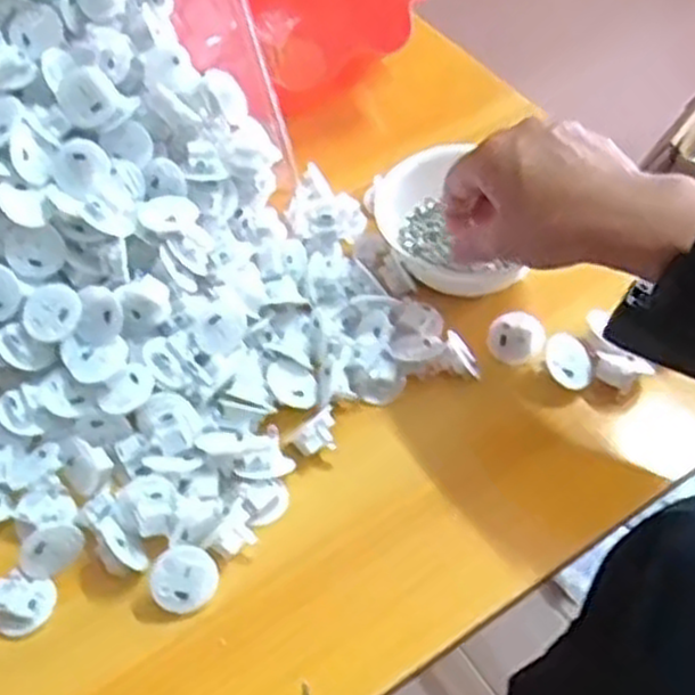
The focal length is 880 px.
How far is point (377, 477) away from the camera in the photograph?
502 millimetres

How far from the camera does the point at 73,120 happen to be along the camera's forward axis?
50.5cm

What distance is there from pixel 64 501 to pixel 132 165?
198 millimetres

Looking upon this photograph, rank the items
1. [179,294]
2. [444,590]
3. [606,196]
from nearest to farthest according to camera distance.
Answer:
[606,196] → [444,590] → [179,294]

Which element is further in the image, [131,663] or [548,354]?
[548,354]

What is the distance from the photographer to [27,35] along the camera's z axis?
1.684 feet

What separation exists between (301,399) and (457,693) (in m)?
0.524

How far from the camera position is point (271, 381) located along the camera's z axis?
1.698ft

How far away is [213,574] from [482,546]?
0.144 meters

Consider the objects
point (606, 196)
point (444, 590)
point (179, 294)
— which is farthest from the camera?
point (179, 294)

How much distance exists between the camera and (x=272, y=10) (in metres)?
0.733

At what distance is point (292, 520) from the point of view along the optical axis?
0.485 m

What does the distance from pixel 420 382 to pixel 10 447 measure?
23.8 centimetres

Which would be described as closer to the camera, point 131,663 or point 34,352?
point 131,663

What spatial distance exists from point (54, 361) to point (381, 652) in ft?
0.784

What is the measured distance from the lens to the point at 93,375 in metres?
0.492

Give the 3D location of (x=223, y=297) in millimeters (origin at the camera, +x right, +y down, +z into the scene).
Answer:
(-74, -30, 525)

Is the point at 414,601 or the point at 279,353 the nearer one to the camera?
the point at 414,601

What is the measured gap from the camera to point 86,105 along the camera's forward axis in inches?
19.81

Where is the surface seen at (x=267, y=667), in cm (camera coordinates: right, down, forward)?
(-4.0, 15.8, 44.1)

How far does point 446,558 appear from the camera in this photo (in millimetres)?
479

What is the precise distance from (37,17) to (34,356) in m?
0.200

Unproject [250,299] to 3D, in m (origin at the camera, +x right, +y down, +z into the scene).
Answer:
(-0.058, -0.029, 0.528)
